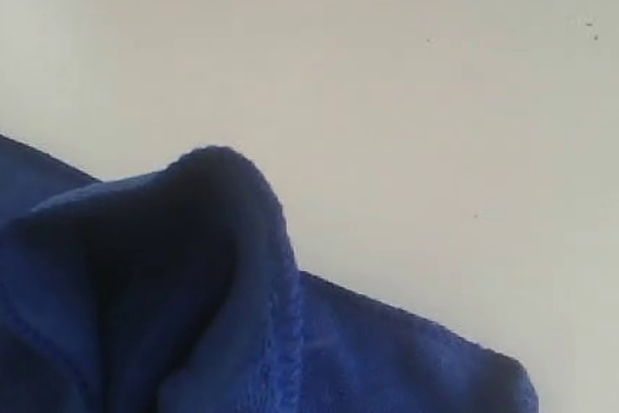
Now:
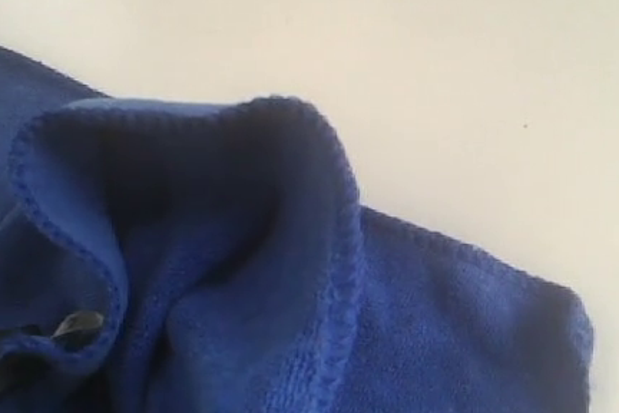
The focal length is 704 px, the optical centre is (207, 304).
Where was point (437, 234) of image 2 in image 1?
[401, 310]
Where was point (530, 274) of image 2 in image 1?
[483, 347]
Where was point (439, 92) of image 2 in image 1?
[400, 186]
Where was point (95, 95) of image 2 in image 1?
[96, 183]
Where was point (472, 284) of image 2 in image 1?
[432, 355]
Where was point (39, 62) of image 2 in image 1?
[46, 153]
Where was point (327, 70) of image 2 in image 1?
[302, 165]
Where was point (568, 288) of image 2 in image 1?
[515, 360]
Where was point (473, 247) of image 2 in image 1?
[432, 322]
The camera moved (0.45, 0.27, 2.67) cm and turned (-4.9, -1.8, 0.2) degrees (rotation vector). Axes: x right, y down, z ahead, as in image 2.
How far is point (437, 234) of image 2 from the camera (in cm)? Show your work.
In image 1: (401, 310)
Lens distortion: small
Without the rotation = (401, 310) rotated by (4.9, 1.8, -0.2) degrees = (426, 249)
Parallax in y = 249 - 234 = 15 px
Pixels from centre = 249 - 304 = -55 px
Depth = (focal length * move down - pixels from centre * move ahead) / parallax = (704 * 0.27 - (-55) * 2.67) / 15 = (190.08 - (-146.85)) / 15 = 336.93 / 15 = 22.5 cm
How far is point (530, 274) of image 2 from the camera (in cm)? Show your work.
In image 1: (483, 347)
Lens distortion: small
Without the rotation = (483, 347) rotated by (4.9, 1.8, -0.2) degrees = (508, 286)
Parallax in x = 508 - 530 = -22 px
Pixels from centre = 508 - 207 = 301 px
Depth = (focal length * move right - pixels from centre * move ahead) / parallax = (704 * 0.45 - 301 * 2.67) / (-22) = (316.8 - 803.67) / (-22) = -486.87 / (-22) = 22.1 cm
